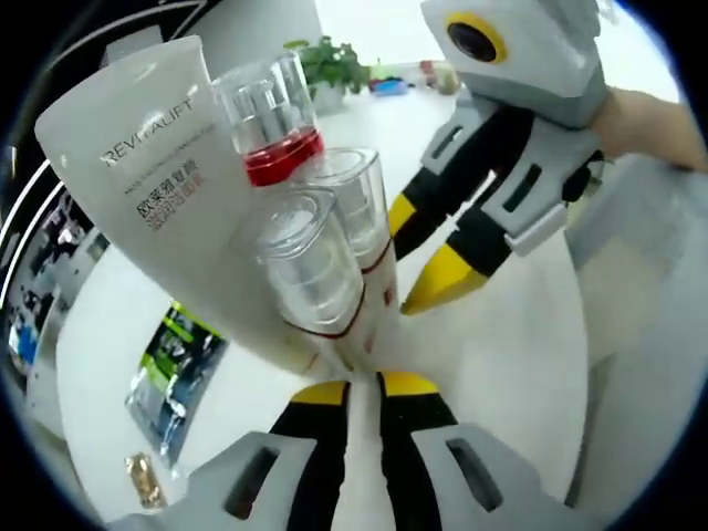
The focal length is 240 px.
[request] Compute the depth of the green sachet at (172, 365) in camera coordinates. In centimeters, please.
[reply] I'd say 16.0 centimeters.
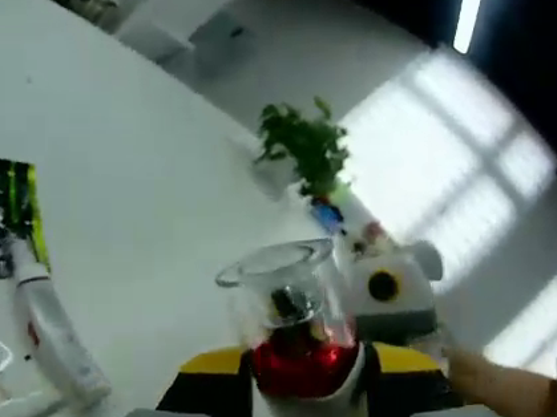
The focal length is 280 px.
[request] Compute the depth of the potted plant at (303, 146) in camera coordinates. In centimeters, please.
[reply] I'd say 91.0 centimeters.
